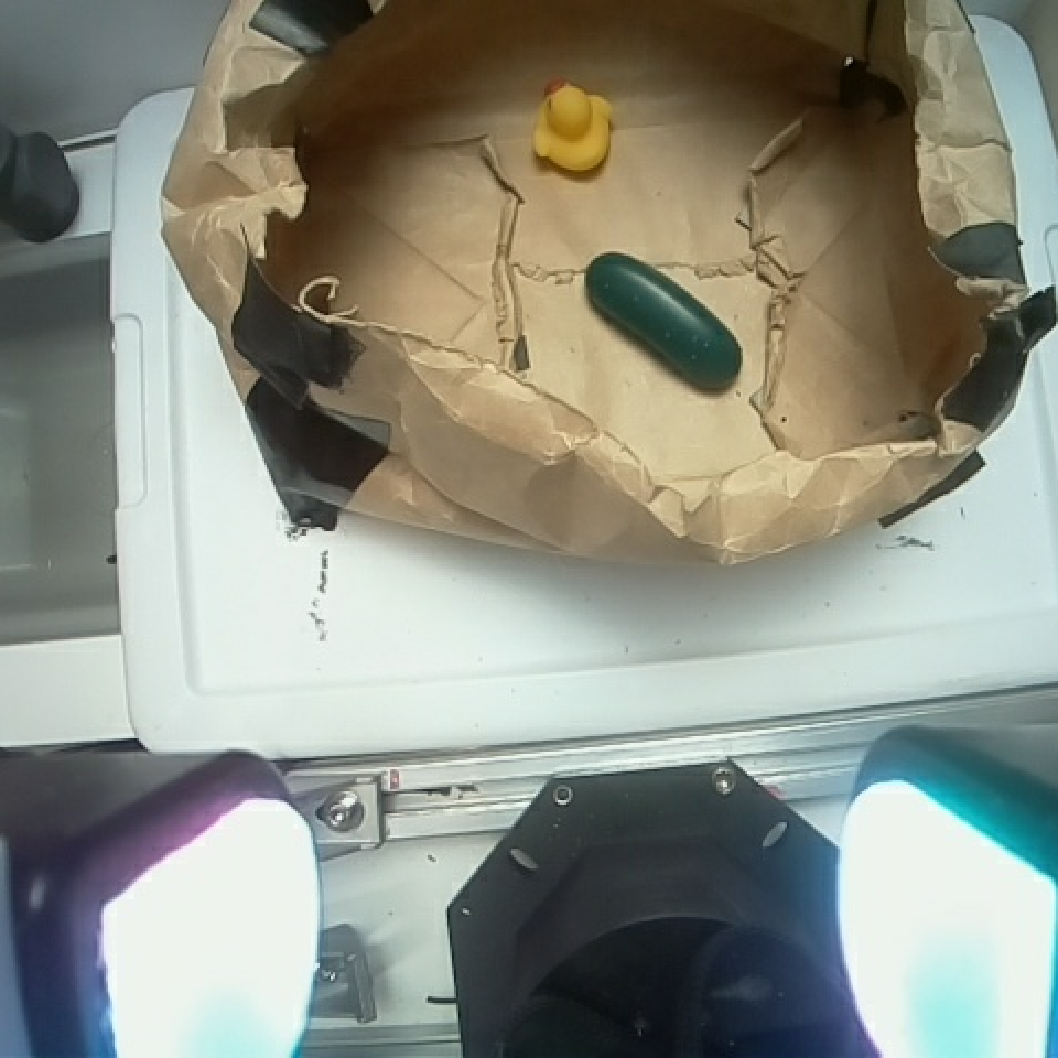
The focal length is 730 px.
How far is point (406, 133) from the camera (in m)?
0.30
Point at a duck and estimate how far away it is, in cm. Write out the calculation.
Pixel: (576, 120)
Edges: (562, 169), (585, 91)
Apparent size = sqrt((585 - 562)**2 + (169 - 91)**2) = 81 px
Actual size ~ 3.0 cm
Distance from the camera = focal length * actual size / apparent size = 730 * 3.0 / 81 = 27.0 cm
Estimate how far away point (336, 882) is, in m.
0.28
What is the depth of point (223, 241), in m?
0.19
